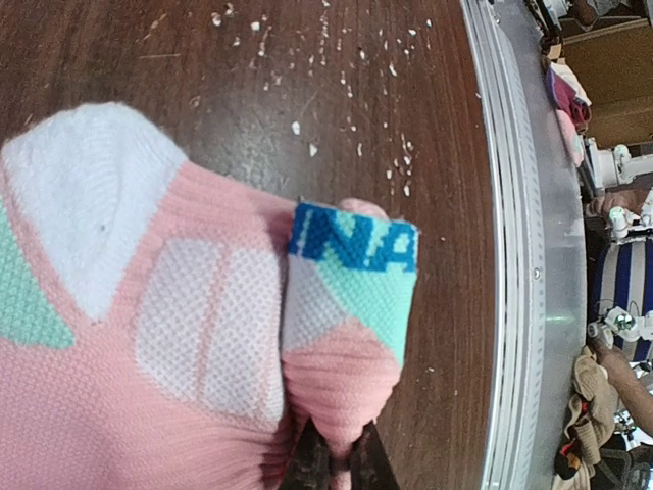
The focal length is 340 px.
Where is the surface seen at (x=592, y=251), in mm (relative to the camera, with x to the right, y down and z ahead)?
(770, -11, 834)

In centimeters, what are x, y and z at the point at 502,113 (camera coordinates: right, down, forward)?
(14.7, -12.4, 26.1)

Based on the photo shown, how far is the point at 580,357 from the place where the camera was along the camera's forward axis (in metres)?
0.46

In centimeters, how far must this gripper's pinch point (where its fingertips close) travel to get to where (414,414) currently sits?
6.6

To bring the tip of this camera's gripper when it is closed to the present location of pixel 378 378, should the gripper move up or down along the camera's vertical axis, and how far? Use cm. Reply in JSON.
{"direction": "up", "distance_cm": 2.3}

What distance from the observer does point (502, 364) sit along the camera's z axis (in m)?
0.22

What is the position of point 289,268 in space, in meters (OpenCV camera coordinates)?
(-0.011, 0.003, 0.078)

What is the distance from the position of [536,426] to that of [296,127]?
0.36 m

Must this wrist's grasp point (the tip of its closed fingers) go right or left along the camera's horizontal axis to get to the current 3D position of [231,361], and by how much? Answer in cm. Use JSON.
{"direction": "left", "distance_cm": 2.4}

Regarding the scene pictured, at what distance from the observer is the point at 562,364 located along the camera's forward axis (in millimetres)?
380

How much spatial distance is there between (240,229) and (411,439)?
127 mm

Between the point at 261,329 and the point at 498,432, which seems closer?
the point at 261,329

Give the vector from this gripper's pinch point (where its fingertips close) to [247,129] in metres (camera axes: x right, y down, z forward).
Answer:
(-0.027, -0.091, 0.002)

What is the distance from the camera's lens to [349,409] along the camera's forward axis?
0.249 feet

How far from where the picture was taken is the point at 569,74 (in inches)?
19.01

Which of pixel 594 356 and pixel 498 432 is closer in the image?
pixel 498 432

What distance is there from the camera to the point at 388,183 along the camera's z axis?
0.456 feet

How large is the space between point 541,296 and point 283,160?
289 mm

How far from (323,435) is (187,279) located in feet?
0.16

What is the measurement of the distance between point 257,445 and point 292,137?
0.303 ft

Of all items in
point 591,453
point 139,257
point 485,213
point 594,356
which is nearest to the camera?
point 139,257

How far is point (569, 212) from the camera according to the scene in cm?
45.7

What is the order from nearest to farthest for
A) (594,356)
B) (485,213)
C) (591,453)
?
(485,213), (591,453), (594,356)

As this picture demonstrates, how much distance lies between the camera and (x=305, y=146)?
4.34 inches

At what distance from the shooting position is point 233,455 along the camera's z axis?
7.5cm

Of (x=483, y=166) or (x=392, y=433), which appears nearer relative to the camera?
(x=392, y=433)

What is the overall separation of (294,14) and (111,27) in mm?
70
